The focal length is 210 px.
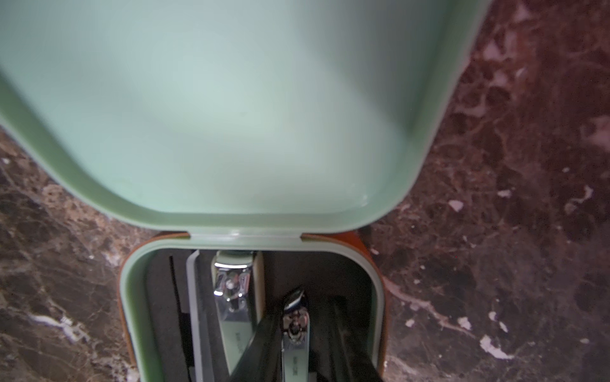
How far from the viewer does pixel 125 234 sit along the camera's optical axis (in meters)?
0.102

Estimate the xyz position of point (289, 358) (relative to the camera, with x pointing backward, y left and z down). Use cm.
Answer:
(-9.4, 0.5, 6.6)

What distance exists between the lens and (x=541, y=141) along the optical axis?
8.7 centimetres

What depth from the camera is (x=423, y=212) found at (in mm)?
95

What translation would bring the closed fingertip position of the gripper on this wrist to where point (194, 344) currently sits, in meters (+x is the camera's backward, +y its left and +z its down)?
(-0.001, 0.049, 0.012)

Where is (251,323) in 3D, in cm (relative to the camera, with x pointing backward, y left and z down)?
(-8.4, 2.0, 4.7)

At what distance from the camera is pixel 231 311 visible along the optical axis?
0.082 meters

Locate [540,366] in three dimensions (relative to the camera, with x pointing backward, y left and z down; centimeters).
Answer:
(-11.3, -12.7, 8.4)

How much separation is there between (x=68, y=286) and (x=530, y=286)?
0.231 meters

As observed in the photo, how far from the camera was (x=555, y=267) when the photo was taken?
10.0cm

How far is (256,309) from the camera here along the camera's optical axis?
3.34 inches

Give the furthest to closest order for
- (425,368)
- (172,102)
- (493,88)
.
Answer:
(425,368)
(493,88)
(172,102)

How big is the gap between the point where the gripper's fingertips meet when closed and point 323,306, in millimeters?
11

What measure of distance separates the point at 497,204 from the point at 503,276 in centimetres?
3.5

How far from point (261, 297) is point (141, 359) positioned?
68 mm

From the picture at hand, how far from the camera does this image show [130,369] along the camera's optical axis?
0.123 m

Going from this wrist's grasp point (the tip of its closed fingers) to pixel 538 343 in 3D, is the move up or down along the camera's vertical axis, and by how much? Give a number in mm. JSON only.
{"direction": "down", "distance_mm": 20}

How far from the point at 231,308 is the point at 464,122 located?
11.4cm

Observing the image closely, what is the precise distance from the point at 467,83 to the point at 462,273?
0.078 m

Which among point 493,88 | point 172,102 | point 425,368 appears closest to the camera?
point 172,102

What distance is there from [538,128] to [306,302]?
0.381 ft

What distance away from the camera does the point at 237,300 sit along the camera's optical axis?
8.0 centimetres

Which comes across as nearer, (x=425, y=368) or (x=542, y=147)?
(x=542, y=147)

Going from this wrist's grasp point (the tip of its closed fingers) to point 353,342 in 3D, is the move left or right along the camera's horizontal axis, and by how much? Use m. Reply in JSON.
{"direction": "right", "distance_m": 0.017}

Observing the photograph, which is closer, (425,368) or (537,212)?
(537,212)

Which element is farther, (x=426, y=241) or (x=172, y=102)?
(x=426, y=241)

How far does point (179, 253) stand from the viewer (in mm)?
87
